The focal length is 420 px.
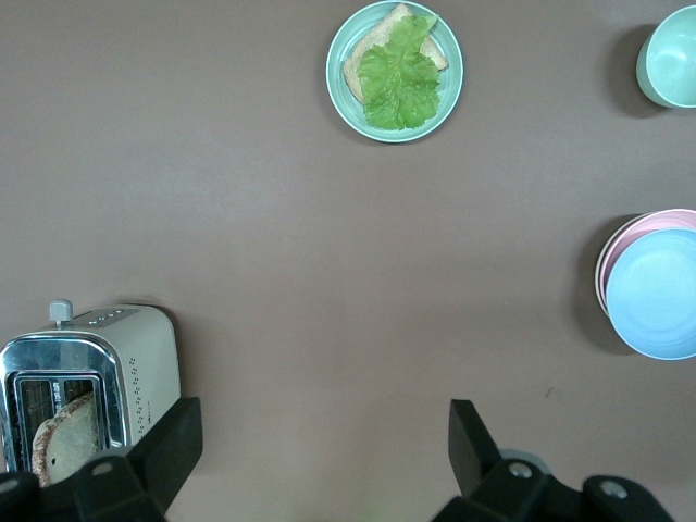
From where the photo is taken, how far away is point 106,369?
50.1 centimetres

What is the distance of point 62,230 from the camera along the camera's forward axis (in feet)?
2.128

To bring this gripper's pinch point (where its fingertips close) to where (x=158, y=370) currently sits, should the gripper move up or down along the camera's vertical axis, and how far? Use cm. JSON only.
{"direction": "down", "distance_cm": 8.7}

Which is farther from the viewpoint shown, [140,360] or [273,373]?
[273,373]

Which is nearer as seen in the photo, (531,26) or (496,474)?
(496,474)

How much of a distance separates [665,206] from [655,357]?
0.772 ft

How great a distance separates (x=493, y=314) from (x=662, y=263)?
0.272m

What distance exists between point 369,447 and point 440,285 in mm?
293

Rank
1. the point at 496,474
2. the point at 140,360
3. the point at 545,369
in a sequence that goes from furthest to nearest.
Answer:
the point at 545,369 > the point at 140,360 > the point at 496,474

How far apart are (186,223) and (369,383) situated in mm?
383

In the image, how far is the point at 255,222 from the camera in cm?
65.0

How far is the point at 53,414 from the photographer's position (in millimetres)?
507

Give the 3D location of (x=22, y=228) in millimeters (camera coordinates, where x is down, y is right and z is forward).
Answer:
(-57, -510, 648)

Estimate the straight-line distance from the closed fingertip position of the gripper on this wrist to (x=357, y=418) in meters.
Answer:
0.556

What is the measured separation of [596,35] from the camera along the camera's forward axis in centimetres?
62.4

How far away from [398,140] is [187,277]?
0.387 m

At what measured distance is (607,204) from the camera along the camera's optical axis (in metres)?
0.652

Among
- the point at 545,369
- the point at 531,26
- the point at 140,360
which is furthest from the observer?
the point at 545,369

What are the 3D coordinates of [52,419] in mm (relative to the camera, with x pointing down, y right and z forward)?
(175, -341, 477)

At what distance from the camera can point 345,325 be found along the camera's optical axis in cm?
67.0

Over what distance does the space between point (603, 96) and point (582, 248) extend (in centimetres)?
23.2

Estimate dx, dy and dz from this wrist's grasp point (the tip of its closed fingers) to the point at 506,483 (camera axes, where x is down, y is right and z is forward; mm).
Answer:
(-10, 47, -65)

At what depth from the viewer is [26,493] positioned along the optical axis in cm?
9.6

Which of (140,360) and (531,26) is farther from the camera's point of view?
(531,26)

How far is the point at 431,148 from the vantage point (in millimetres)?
641

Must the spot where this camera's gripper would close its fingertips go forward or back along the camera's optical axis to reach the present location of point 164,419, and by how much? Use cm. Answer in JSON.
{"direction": "back", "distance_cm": 3.3}

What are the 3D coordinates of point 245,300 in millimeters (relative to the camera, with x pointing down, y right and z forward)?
(55, -167, 664)
